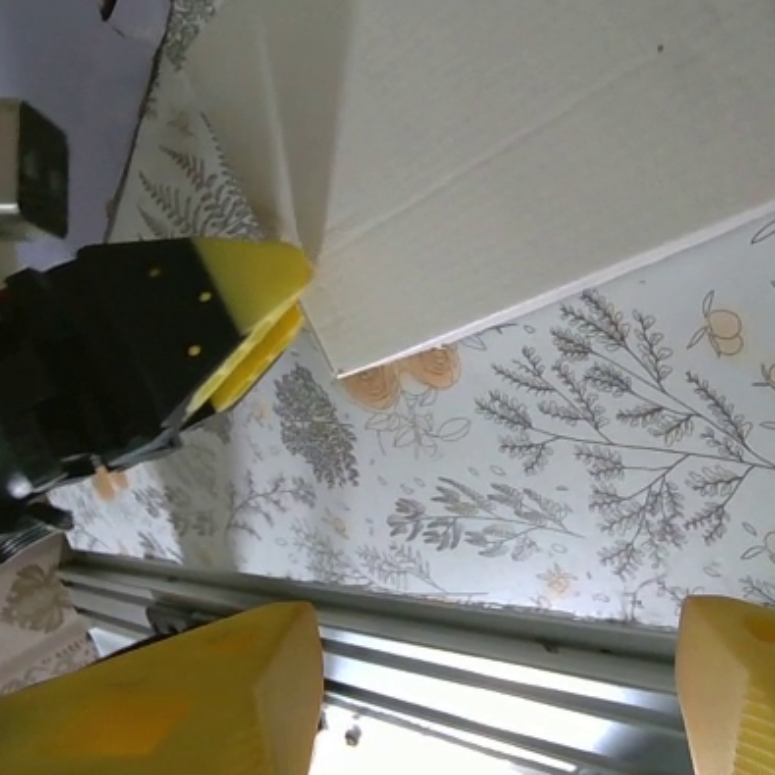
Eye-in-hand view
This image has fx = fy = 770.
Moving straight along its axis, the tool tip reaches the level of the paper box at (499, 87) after 5 inches.
